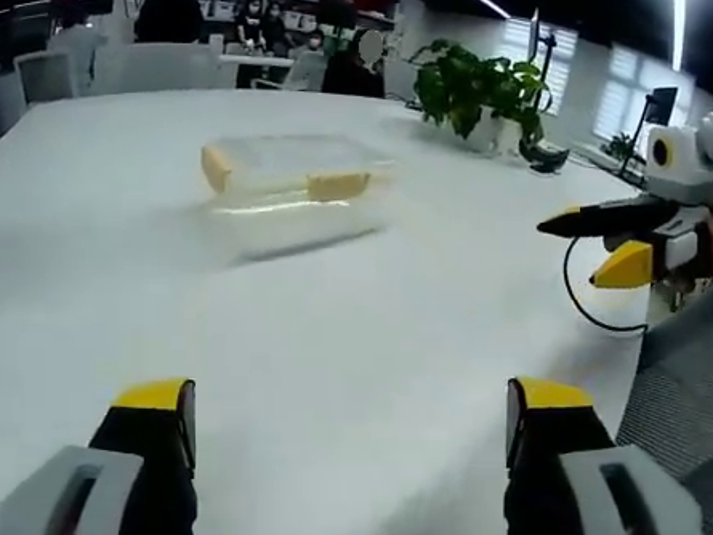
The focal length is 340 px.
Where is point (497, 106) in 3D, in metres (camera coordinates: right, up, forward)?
(0.349, 0.389, 0.714)

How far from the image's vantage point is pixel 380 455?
0.160 meters

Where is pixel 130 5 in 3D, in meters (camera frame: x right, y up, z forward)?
(-3.310, 3.535, 2.879)

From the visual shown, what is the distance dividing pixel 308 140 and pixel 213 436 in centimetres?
28.2

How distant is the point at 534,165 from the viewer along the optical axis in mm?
820

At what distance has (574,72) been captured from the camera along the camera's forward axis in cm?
402.1

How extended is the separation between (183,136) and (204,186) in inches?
8.53

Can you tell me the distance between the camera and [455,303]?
279 mm

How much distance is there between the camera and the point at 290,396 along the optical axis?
18.1cm

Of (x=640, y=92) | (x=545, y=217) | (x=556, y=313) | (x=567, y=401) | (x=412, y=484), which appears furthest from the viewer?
(x=640, y=92)

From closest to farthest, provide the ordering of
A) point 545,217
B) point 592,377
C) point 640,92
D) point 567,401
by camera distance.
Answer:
point 567,401 < point 592,377 < point 545,217 < point 640,92

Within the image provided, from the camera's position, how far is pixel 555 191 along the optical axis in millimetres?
673

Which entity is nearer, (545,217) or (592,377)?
(592,377)

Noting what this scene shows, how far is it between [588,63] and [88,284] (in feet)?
20.577

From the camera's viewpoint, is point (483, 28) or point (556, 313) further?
point (483, 28)

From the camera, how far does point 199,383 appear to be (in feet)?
0.561

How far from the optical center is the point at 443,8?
511.9 cm

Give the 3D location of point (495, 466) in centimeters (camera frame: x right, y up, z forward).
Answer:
(7.7, -11.7, 15.8)

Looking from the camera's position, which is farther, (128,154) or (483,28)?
(483,28)

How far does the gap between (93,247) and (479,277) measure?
36.3 cm

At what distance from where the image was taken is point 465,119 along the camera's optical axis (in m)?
0.757

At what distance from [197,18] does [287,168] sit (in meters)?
2.676

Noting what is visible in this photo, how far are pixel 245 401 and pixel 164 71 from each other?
3.611 ft
